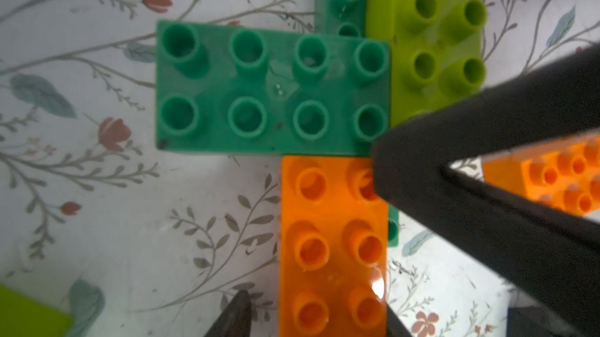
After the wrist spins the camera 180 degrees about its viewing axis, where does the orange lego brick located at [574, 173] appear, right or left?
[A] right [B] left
B
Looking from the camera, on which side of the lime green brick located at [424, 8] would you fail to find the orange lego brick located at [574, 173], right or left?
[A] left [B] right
A
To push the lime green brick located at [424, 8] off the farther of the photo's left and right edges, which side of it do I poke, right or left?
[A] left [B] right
B
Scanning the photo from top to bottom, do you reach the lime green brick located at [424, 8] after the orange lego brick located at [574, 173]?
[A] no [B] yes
A
